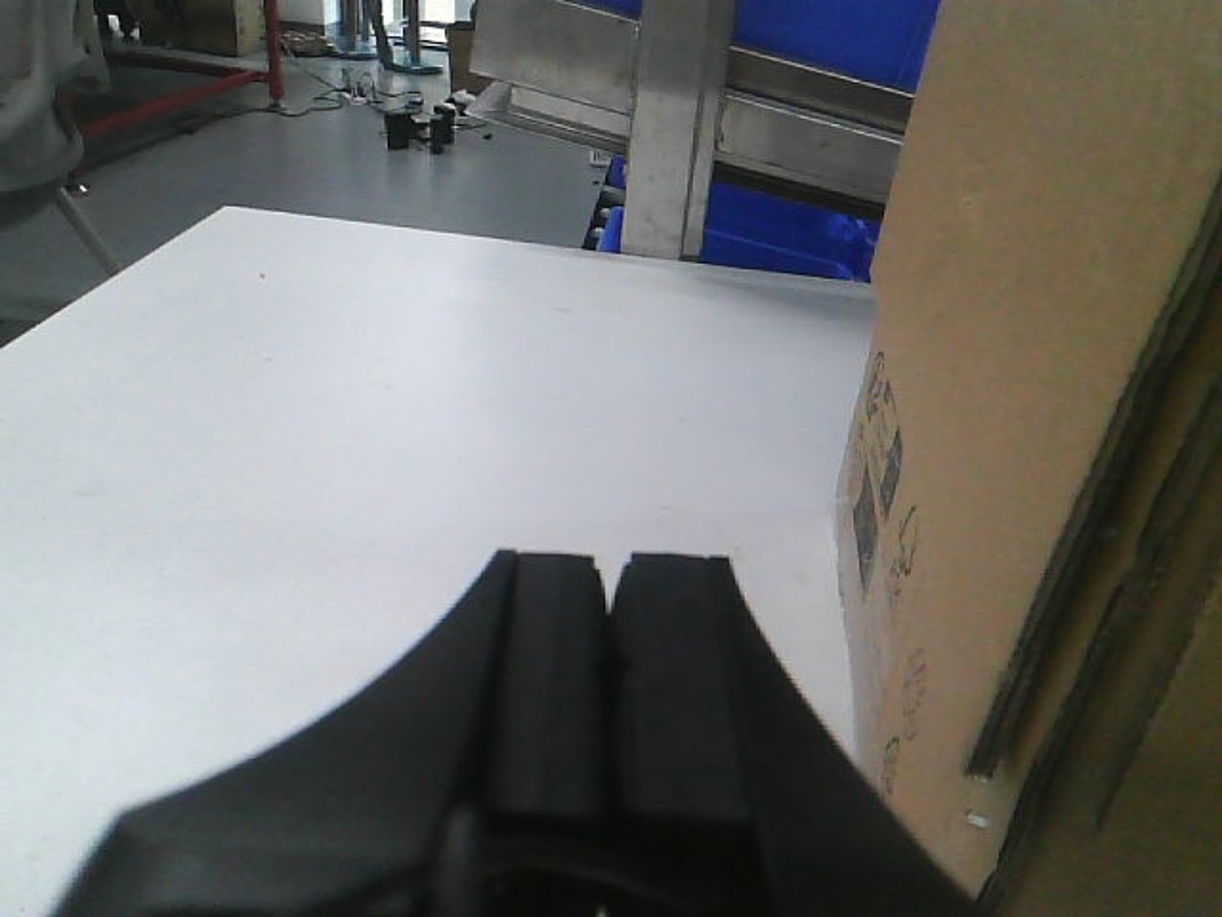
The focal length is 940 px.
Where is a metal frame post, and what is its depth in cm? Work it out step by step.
Pixel: (678, 115)
Edges: (633, 121), (712, 131)
Span in pixels = sqrt((712 - 633)**2 + (131 - 121)**2) = 80 px
Physical span ~ 6.1 cm
Depth = focal length * physical span / span in pixels = 940 * 6.1 / 80 = 71.7 cm
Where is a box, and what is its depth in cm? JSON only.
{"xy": [1051, 383], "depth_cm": 16.5}
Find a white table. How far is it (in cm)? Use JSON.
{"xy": [384, 423], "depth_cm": 48.6}
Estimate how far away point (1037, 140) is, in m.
0.188
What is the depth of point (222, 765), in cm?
28.5
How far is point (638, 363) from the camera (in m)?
0.579
